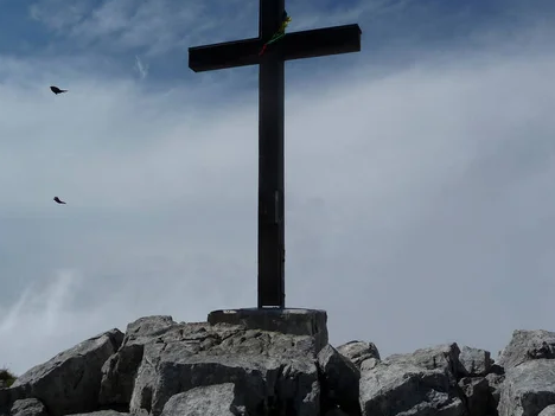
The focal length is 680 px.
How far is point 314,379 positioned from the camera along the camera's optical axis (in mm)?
7405

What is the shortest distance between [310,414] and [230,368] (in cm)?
100

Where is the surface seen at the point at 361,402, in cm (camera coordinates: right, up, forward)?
(85, -198, 700)

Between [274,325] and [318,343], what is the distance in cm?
66

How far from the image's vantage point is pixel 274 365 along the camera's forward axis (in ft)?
24.9

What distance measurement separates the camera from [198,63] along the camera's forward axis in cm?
1158

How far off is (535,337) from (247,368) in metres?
3.36

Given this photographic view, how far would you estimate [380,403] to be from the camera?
269 inches

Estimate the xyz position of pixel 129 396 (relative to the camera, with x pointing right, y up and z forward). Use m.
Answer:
(-1.86, -2.38, 8.62)

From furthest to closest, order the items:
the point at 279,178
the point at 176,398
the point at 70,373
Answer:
the point at 279,178
the point at 70,373
the point at 176,398

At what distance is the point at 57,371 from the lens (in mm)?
8802

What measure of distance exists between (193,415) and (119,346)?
343 cm

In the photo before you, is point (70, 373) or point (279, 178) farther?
point (279, 178)

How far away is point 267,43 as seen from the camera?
11.0m

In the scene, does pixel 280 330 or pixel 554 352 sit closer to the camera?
pixel 554 352

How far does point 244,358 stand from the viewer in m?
7.89

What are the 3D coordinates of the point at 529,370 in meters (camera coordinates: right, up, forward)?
(2.58, -1.66, 7.05)

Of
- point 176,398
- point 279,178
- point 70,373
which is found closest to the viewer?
point 176,398

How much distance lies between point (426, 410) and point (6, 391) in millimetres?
5313

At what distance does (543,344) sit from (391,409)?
83.0 inches

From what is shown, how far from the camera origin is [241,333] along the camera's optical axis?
929 centimetres

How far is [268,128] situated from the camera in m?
10.6
